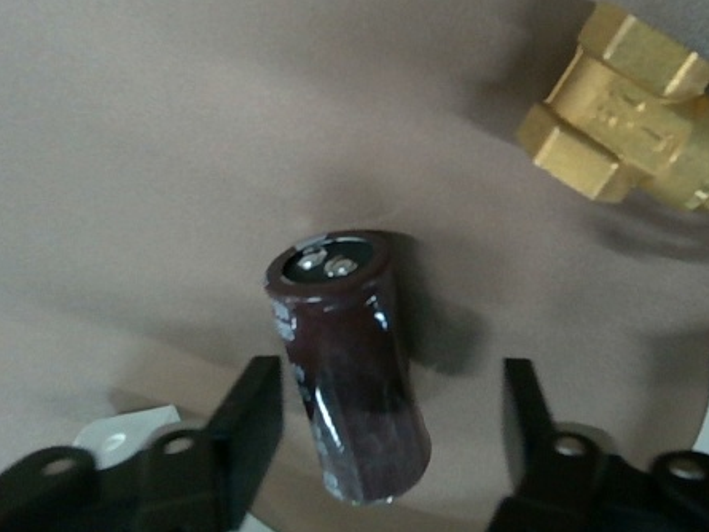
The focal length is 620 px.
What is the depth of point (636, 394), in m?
0.170
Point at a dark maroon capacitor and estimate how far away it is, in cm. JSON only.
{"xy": [330, 287], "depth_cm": 13.2}
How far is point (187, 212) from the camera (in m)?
0.155
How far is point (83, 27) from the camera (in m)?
0.139
